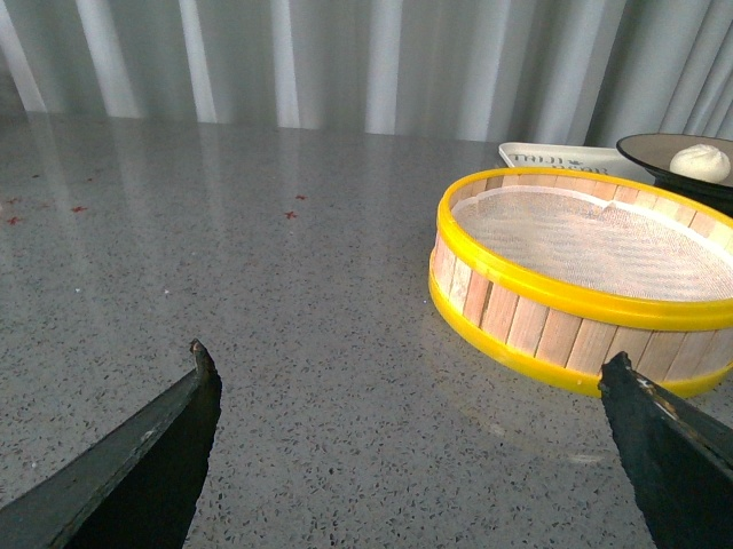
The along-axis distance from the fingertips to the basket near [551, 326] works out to 12.9 cm.
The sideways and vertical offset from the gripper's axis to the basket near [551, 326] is 9.4 cm to the right and 7.9 cm down.
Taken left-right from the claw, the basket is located 9.4 cm to the right.
